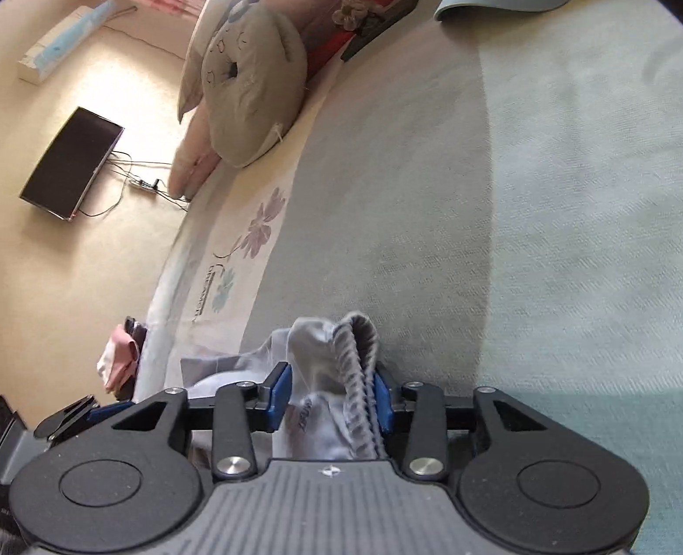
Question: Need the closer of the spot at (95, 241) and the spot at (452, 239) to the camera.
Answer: spot at (452, 239)

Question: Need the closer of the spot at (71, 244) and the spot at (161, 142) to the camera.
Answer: spot at (71, 244)

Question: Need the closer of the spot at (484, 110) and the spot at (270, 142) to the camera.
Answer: spot at (484, 110)

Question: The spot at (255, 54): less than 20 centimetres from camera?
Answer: No

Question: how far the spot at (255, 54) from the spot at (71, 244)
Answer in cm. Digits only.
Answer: 180.1

